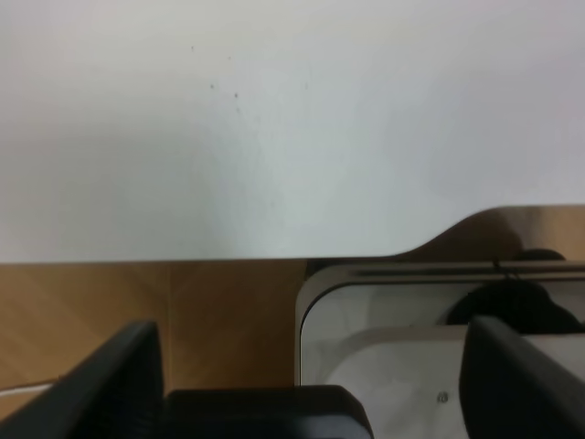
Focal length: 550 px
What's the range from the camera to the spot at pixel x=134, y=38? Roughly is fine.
~217 mm

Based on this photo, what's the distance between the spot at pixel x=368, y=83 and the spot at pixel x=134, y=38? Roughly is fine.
~94 mm

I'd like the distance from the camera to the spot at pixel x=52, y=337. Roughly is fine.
~1061 mm

